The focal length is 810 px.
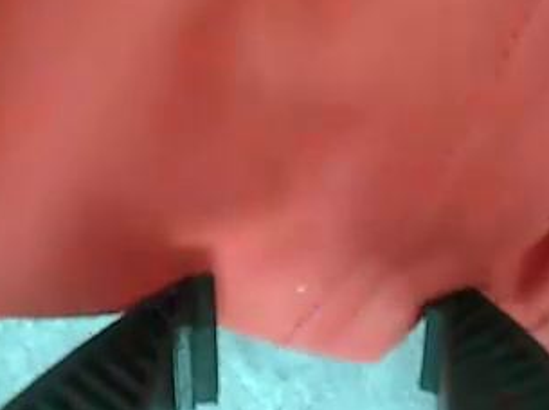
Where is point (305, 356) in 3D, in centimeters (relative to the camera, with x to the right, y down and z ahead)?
(0.5, 2.6, 13.9)

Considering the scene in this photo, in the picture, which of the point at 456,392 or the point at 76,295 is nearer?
the point at 456,392

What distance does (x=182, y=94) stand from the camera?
0.11m

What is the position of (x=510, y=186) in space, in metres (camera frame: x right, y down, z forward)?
(0.034, -0.003, 0.118)

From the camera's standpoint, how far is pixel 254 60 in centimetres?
11.2

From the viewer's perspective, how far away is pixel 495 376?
0.344ft

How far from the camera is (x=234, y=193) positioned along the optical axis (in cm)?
12.1

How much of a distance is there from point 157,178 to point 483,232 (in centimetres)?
4.9

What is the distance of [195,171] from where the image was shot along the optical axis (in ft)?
0.39

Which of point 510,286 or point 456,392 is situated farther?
point 510,286

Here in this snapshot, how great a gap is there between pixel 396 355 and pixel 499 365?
3.4 centimetres

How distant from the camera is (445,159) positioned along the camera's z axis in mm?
117

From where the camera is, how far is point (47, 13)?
110 millimetres

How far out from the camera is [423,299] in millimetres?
123

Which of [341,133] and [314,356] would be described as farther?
[314,356]

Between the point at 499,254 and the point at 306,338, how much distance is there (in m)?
0.03

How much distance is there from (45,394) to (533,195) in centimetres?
7.2

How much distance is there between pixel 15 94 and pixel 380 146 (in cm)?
5.3

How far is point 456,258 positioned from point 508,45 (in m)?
0.03

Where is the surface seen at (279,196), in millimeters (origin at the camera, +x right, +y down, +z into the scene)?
(1, -1, 121)

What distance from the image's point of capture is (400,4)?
110 mm
